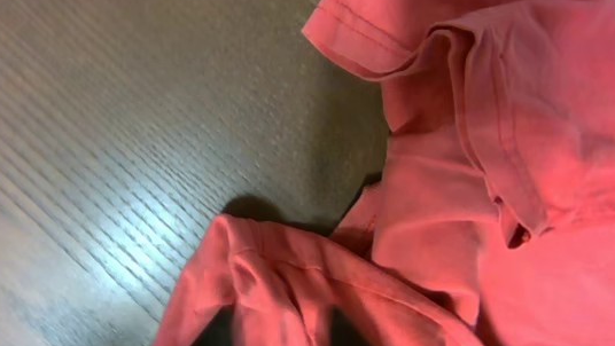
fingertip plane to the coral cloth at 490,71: 3.2 inches
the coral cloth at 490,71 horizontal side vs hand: Right
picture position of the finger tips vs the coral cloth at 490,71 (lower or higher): Lower
